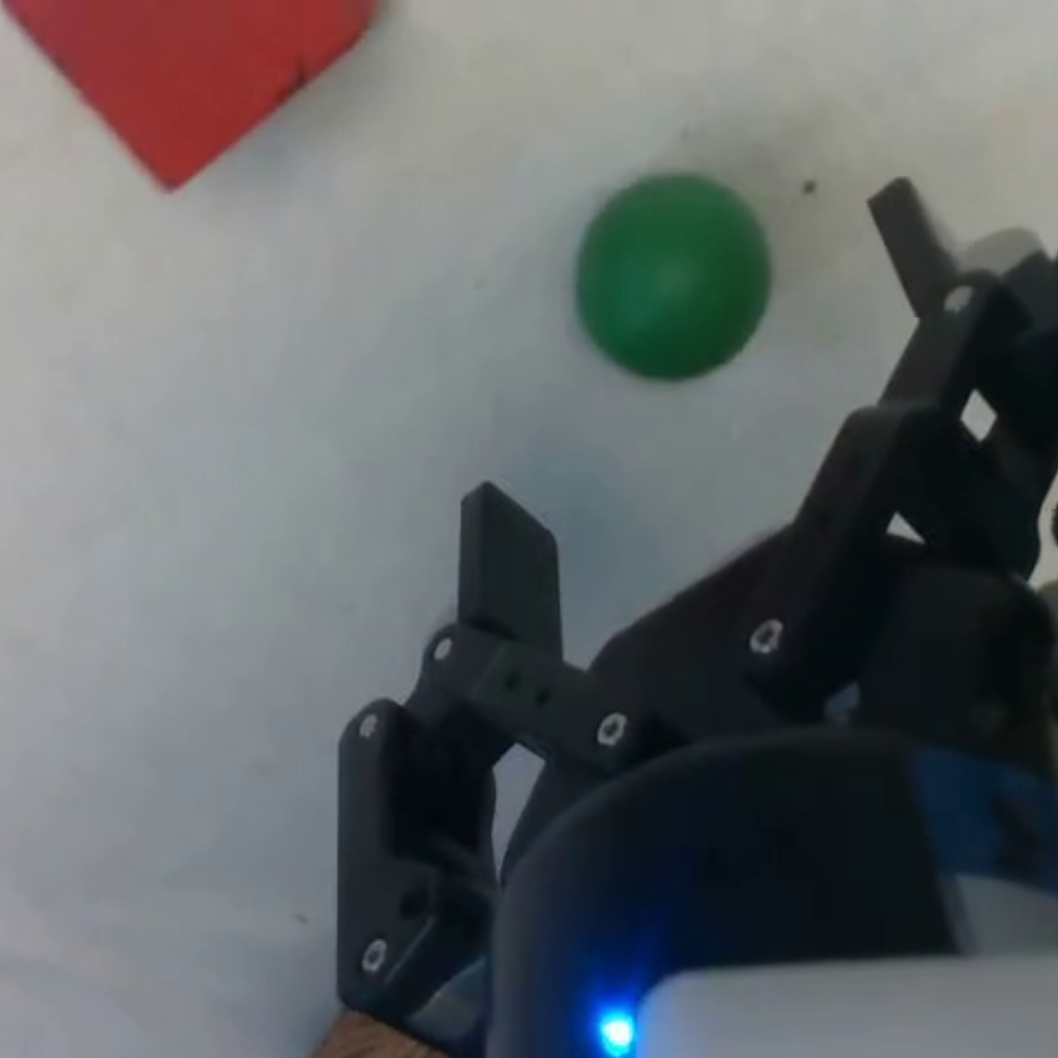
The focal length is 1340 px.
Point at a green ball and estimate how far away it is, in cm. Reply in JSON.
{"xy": [671, 274], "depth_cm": 27.5}
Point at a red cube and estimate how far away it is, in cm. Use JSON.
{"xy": [190, 67], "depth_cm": 24.4}
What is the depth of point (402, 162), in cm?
30.4
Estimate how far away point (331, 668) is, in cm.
39.5
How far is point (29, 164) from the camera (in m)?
0.306
